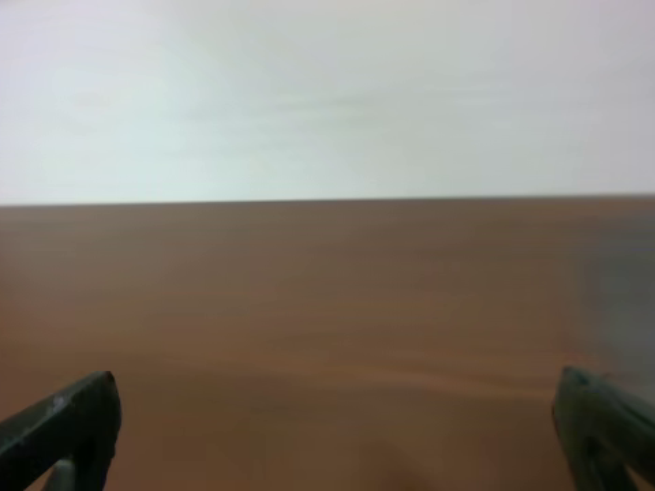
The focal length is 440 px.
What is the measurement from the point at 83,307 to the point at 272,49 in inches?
15.00

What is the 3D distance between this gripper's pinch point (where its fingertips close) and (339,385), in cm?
25.2

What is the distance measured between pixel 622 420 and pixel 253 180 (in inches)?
24.66

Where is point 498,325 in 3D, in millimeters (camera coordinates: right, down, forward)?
(143, 66, 366)

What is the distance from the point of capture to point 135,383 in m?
0.37

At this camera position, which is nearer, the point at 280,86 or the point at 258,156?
the point at 280,86

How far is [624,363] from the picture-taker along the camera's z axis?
0.31 metres

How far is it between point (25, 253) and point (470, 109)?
0.65 meters

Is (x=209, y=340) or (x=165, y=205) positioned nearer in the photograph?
(x=209, y=340)

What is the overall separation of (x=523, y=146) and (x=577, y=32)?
0.428 feet

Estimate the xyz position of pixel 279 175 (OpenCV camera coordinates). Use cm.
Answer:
(-7.0, -10.2, 64.7)

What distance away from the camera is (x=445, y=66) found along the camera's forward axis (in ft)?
1.68

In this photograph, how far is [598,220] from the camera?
1.580 ft

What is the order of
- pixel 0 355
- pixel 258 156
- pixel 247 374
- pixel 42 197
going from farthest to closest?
pixel 42 197, pixel 258 156, pixel 0 355, pixel 247 374

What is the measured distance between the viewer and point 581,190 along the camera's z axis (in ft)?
1.75

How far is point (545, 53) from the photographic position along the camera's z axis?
1.562ft

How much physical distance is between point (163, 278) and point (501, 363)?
1.229ft

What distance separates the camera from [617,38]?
17.73 inches

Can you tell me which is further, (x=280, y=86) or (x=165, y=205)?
(x=165, y=205)

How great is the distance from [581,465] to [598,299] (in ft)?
1.12

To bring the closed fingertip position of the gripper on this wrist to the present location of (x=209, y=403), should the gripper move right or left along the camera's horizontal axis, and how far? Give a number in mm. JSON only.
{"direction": "left", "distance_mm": 92}

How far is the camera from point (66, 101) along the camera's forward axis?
2.277 ft

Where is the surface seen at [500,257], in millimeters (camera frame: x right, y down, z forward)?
(177, 12, 451)

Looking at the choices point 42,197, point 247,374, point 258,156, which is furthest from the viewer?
point 42,197

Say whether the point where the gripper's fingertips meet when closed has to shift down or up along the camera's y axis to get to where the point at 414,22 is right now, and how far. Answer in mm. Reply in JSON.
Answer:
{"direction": "up", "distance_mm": 288}

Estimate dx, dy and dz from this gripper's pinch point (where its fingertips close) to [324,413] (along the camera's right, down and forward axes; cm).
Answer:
(-0.3, 8.5, 22.0)

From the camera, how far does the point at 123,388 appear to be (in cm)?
36.9
